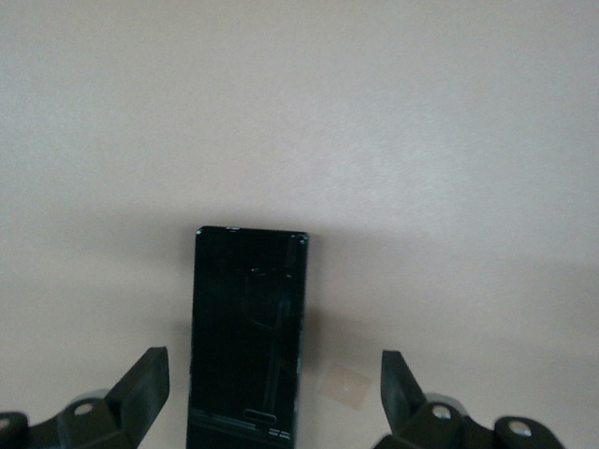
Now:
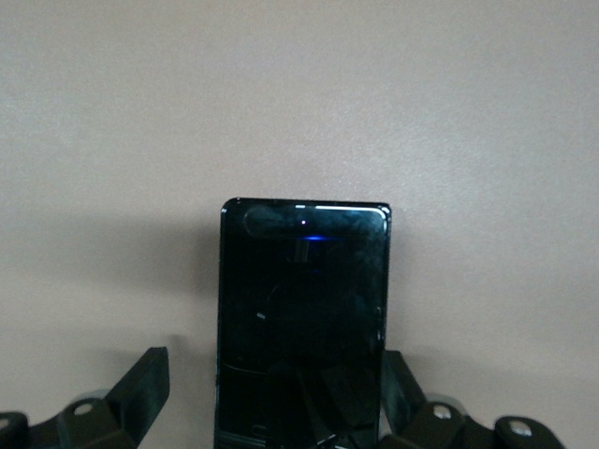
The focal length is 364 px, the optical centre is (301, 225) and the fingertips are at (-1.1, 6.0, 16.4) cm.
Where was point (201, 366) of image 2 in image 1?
[180, 328]
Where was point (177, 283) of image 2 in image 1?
[164, 259]
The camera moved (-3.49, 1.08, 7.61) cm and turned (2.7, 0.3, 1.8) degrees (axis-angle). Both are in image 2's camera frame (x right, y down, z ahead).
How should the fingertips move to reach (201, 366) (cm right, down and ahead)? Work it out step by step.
Same point in image 1: (180, 328)
Lens distortion: small
With the camera's turn undone = (180, 328) rotated by (-2.7, -0.3, -1.8) degrees = (180, 351)
Parallax in x = 180 - 201 = -21 px
Pixels from centre = 180 - 301 = -121 px
Depth = (focal length * move right - pixels from centre * move ahead) / parallax = (364 * (-3.49) - (-121) * 7.61) / (-21) = (-1270.36 - (-920.81)) / (-21) = -349.55 / (-21) = 16.6 cm
Right of the camera = (x - centre x) * depth / focal length = (201 - 301) * 16.6 / 364 = -4.6 cm
Down from the camera = (y - centre y) * depth / focal length = (366 - 225) * 16.6 / 364 = 6.4 cm
Offset = (right, down, depth) - fingertips = (-4.6, 6.4, 16.6) - (-1.1, 6.0, 16.4) = (-3.5, 0.4, 0.2) cm
Would the fingertips close on that exact spot? maybe
